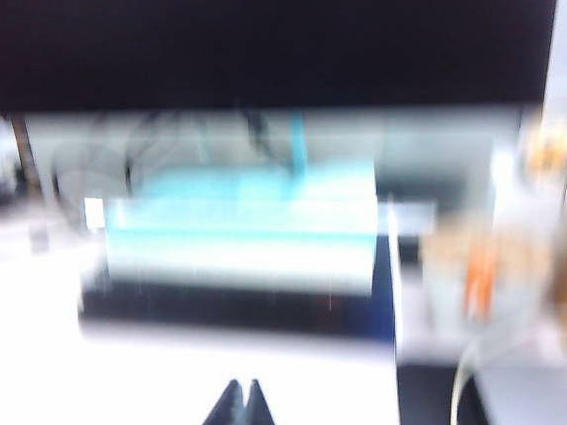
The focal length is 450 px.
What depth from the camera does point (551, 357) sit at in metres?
0.337

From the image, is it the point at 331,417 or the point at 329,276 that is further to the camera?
the point at 329,276

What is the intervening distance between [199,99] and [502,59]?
10.74 inches

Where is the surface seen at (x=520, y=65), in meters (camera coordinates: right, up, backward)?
(0.202, 0.125, -0.382)

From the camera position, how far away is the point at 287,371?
371mm

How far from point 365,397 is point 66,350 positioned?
268 millimetres

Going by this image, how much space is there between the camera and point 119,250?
434 millimetres

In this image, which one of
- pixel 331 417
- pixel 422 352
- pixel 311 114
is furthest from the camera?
pixel 311 114

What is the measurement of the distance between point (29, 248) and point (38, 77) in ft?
0.904

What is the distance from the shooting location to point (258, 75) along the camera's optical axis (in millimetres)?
417

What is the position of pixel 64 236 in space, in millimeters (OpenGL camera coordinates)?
(-316, -35, -659)

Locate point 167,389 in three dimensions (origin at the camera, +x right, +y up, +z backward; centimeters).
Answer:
(-9.1, -13.9, -35.8)

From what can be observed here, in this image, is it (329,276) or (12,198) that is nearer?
(329,276)

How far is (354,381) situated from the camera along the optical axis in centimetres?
35.6

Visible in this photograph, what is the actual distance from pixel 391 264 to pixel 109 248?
270mm

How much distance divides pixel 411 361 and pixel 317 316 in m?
0.085

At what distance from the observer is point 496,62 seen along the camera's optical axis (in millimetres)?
384

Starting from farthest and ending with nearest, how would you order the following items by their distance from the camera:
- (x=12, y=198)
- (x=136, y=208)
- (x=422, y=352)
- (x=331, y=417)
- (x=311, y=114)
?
(x=12, y=198)
(x=136, y=208)
(x=311, y=114)
(x=422, y=352)
(x=331, y=417)

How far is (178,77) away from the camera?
1.407 feet

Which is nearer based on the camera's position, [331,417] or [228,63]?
[331,417]

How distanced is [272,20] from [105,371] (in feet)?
1.091

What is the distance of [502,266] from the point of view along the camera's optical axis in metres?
0.362

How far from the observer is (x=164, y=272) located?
0.430 meters
